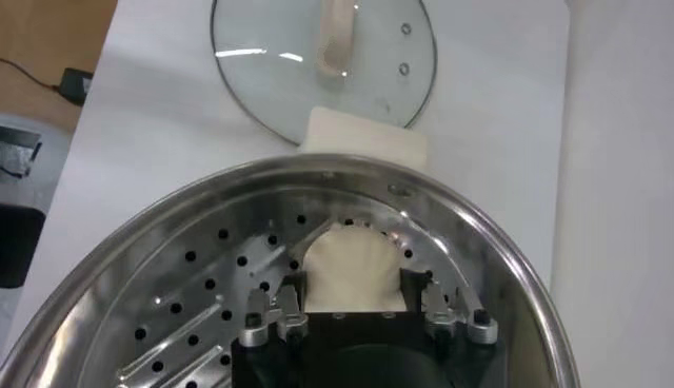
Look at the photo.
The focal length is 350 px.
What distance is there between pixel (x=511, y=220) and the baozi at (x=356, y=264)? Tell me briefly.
About 0.313 meters, straight-line.
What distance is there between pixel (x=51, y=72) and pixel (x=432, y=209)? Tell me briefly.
About 1.219 meters, straight-line.
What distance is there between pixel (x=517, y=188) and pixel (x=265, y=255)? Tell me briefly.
About 0.371 meters, straight-line.
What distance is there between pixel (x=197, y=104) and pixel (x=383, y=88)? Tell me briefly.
About 0.224 meters, straight-line.
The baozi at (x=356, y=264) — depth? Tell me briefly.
Its depth is about 0.227 meters.
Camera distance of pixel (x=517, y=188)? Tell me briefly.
0.465 meters from the camera.
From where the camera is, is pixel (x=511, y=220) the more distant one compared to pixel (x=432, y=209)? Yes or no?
yes
